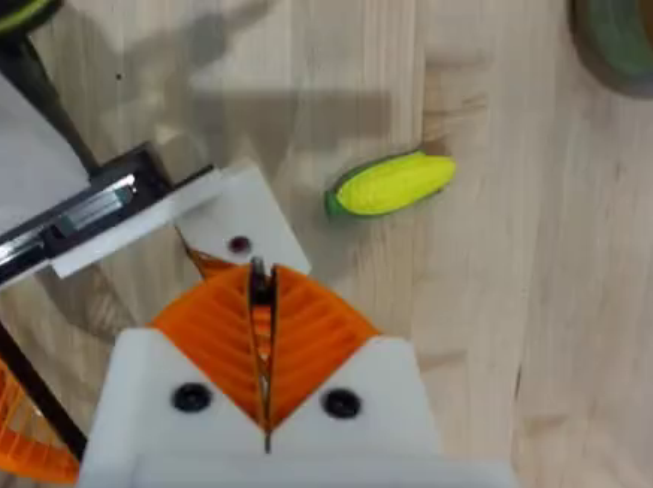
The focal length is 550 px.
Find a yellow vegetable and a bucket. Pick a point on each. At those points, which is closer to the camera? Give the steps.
Yellow vegetable: pixel (393, 182), depth ≈ 36.6 cm
Bucket: pixel (644, 36), depth ≈ 30.6 cm
Comparison: 30.6 < 36.6
Answer: bucket
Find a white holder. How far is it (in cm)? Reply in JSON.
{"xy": [235, 226], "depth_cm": 22.2}
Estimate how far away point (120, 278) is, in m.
0.41
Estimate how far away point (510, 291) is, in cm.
42.0
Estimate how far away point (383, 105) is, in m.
0.38
